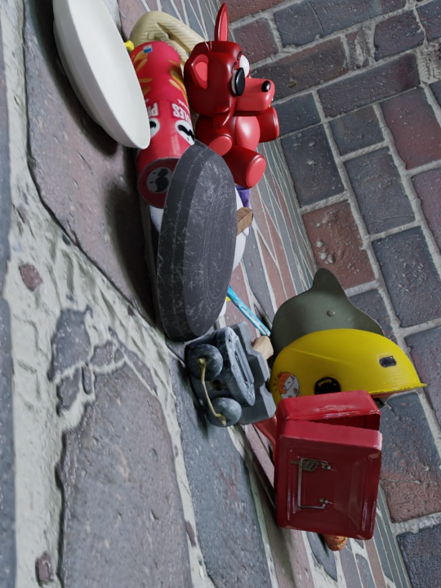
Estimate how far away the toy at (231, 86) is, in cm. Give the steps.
Edges: (222, 5), (250, 187)
Real size ≈ 24.5 cm
Apparent size = sqrt((250 - 222)^2 + (187 - 5)^2) = 184 px
Focal length ≈ 750 px
Distance from the camera = focal length * real size / apparent size = 750 * 24.5 / 184 = 99.9 cm
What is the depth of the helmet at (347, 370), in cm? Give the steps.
Edges: (270, 380), (417, 372)
Real size ≈ 22.4 cm
Apparent size = sqrt((417 - 270)^2 + (380 - 372)^2) = 147 px
Distance from the camera = focal length * real size / apparent size = 750 * 22.4 / 147 = 114.3 cm
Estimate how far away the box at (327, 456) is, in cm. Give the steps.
Edges: (330, 393), (329, 534)
Real size ≈ 17.7 cm
Apparent size = sqrt((330 - 329)^2 + (534 - 393)^2) = 141 px
Distance from the camera = focal length * real size / apparent size = 750 * 17.7 / 141 = 94.1 cm
